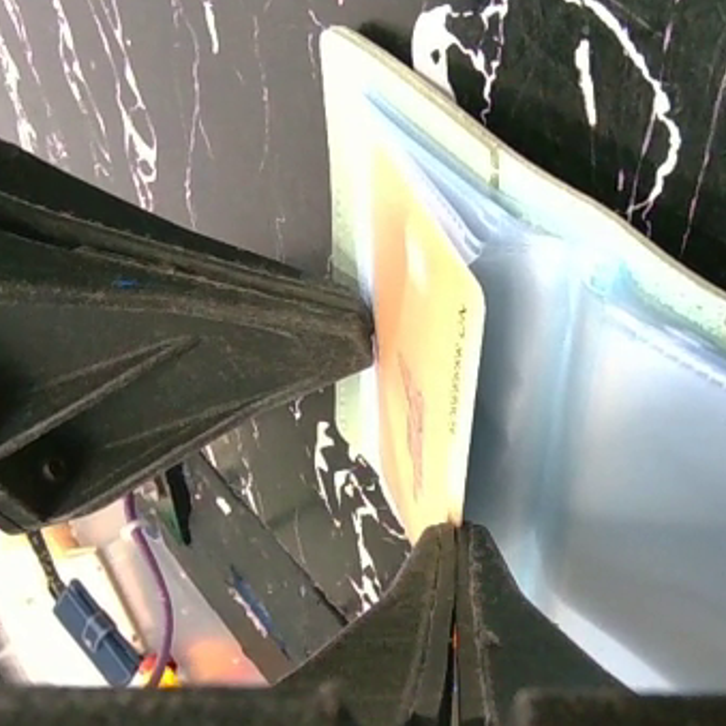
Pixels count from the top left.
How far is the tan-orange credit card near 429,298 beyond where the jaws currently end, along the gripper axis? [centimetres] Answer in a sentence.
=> The along-axis distance from the fingertips to the tan-orange credit card near 429,298 works out to 2.6 centimetres.
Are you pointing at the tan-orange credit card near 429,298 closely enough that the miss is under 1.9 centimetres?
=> No.
